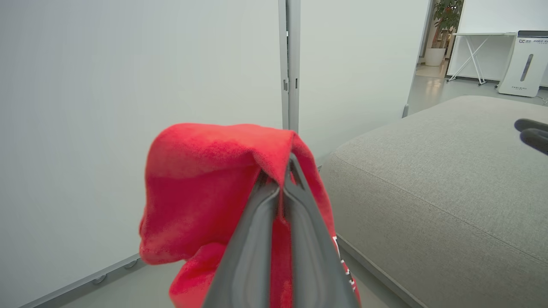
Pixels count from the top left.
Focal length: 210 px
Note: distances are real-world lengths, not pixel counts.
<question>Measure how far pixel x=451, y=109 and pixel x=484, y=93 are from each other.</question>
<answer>It's about 2262 mm.</answer>
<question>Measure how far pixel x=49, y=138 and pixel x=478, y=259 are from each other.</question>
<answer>It's about 792 mm.</answer>
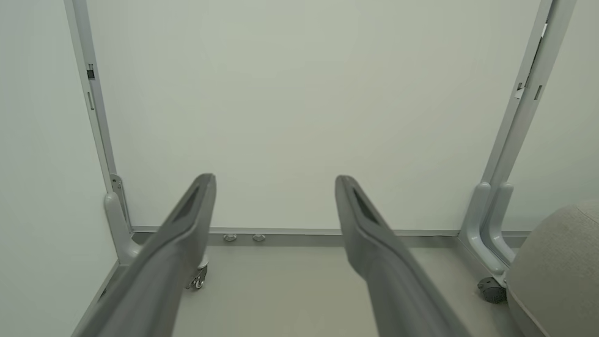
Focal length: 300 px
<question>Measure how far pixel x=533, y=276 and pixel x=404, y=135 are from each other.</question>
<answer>It's about 364 mm.</answer>
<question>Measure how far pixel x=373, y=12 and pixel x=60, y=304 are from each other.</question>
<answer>It's about 765 mm.</answer>
